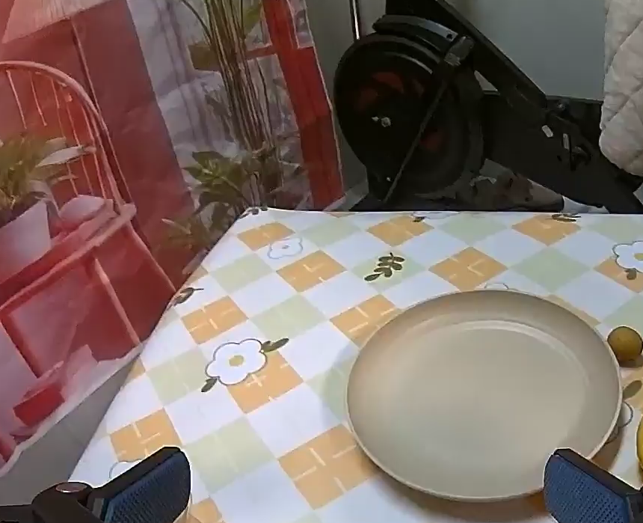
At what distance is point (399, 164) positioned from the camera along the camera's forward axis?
147.8 centimetres

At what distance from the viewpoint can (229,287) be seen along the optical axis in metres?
0.580

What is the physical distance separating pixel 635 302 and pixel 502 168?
1.119 m

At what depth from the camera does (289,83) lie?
1.120 meters

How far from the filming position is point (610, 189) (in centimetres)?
109.9

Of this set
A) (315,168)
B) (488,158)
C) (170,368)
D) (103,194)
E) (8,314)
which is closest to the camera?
(170,368)

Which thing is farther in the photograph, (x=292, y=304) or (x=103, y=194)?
(x=103, y=194)

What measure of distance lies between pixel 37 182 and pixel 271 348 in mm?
565

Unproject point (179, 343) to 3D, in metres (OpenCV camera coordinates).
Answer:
(-0.136, 0.076, 0.520)

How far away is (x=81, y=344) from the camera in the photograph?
0.931m

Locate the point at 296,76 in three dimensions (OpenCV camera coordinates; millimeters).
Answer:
(-56, -386, 1126)

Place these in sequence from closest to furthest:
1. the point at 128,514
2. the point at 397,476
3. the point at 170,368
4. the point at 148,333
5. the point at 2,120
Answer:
1. the point at 128,514
2. the point at 397,476
3. the point at 170,368
4. the point at 2,120
5. the point at 148,333

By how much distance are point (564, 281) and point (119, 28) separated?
780 millimetres

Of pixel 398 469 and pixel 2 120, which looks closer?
pixel 398 469

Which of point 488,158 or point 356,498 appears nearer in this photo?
point 356,498

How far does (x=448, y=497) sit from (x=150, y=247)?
816 millimetres

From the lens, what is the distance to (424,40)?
1.208 meters

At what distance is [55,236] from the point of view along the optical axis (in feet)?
2.821

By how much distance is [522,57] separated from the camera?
137.5cm

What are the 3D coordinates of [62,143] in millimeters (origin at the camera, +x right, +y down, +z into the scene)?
(-420, -199, 827)

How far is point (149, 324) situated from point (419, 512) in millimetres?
809

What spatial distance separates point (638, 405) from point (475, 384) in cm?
12.4

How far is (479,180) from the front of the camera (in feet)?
4.954
